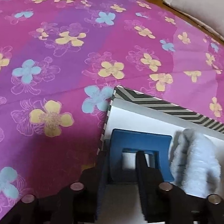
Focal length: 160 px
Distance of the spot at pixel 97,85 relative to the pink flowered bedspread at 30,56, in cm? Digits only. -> 11
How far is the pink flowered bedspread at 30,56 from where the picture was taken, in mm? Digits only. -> 196
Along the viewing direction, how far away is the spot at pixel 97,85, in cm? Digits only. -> 20
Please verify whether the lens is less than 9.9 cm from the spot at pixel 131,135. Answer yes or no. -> No.
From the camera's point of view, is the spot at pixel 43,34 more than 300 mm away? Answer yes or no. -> No.
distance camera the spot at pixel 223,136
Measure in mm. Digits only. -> 205
